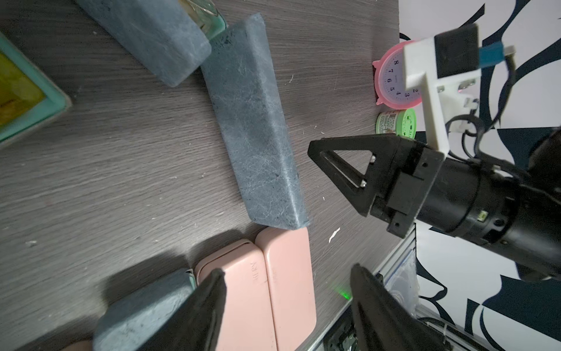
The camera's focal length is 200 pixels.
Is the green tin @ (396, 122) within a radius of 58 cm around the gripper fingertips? Yep
